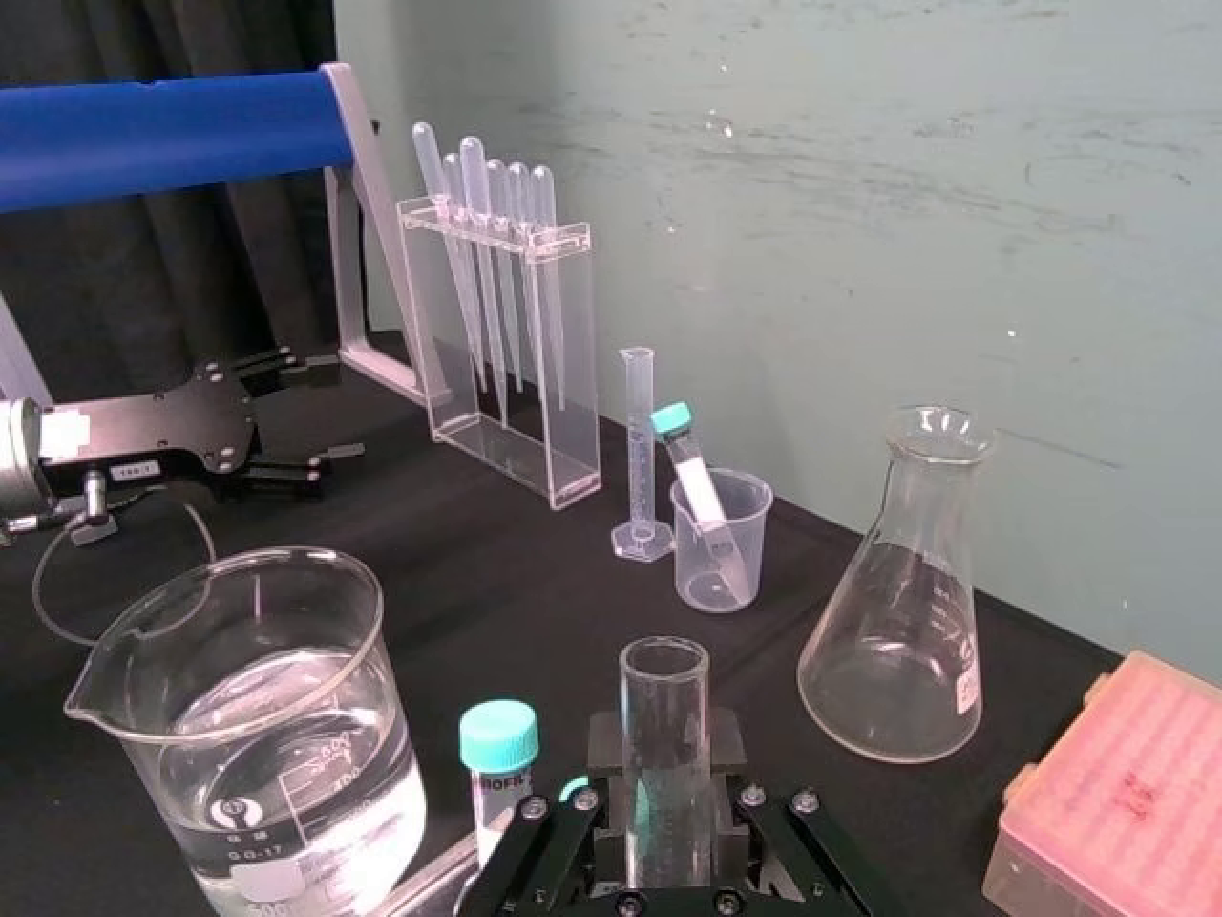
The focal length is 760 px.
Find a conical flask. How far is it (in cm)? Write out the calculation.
Pixel: (888, 667)
Endpoints: (885, 758), (902, 409)
Span in the image = sqrt((902 - 885)^2 + (758 - 409)^2) = 349 px
Physical span: about 15.5 cm
Distance from the camera = focal length * physical span / span in the image = 760 * 15.5 / 349 = 33.8 cm
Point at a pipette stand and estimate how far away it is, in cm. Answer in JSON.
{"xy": [569, 463], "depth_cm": 51.5}
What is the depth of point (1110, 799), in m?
0.259
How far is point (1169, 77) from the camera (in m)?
0.477
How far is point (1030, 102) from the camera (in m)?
0.539
